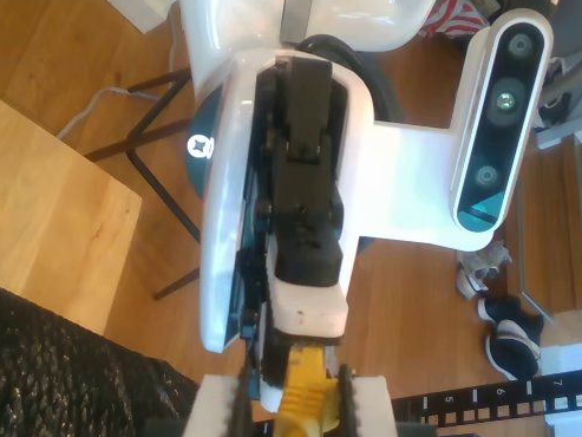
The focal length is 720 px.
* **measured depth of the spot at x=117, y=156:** 1.84 m
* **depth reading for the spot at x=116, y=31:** 1.97 m
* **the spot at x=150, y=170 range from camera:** 1.89 m
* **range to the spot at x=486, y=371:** 3.25 m
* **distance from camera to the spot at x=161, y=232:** 1.92 m
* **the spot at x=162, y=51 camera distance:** 2.09 m
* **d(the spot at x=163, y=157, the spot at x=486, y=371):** 2.00 m
